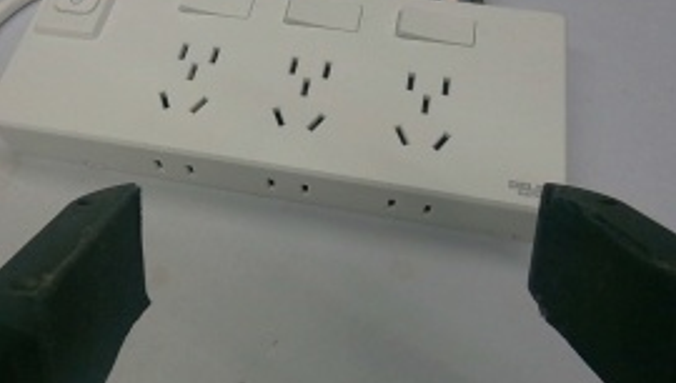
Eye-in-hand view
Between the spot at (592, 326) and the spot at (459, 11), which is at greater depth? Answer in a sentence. The spot at (459, 11) is the farther one.
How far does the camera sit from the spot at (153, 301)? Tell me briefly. Close to 191 millimeters.
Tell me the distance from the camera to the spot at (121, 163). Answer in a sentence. The depth is 204 millimeters.
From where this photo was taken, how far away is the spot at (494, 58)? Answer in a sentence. It's 206 millimeters away.
